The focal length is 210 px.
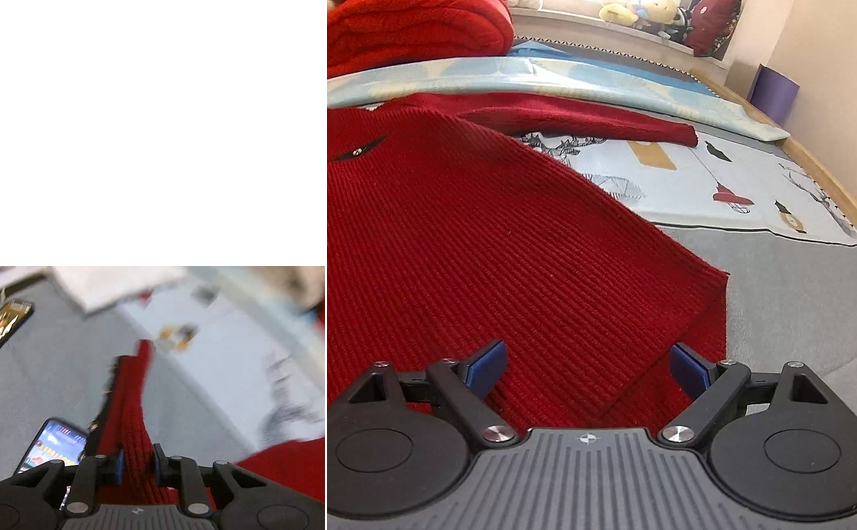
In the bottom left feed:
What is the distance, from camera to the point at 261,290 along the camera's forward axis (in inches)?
21.98

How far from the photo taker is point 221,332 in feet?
1.29

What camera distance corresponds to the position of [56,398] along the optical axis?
0.26 meters

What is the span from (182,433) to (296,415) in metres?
0.24

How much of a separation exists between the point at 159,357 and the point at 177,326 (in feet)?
0.30

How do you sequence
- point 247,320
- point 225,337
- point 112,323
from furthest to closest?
point 247,320 → point 225,337 → point 112,323

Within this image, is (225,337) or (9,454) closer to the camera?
(9,454)

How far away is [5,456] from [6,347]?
7.54 inches

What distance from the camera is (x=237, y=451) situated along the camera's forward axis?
280 millimetres

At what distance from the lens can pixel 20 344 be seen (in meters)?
0.28

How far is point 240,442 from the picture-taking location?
28.8 centimetres

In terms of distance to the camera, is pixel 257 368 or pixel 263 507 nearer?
pixel 263 507

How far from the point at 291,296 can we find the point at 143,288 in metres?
0.54

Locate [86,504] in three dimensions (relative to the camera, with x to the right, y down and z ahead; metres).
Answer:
(-0.025, 0.036, 0.060)

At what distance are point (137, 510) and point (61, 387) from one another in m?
0.25

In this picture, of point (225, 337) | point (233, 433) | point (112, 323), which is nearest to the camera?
point (233, 433)

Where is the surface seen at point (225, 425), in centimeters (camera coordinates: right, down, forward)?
(9.4, 4.1, 29.5)

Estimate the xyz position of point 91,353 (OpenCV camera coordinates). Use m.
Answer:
(-0.109, -0.070, 0.302)

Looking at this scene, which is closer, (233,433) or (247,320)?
(233,433)

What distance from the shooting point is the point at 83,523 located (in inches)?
1.98

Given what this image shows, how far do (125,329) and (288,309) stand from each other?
0.57 m

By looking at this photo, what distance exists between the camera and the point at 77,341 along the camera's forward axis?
0.31 meters

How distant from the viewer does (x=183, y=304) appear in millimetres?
410
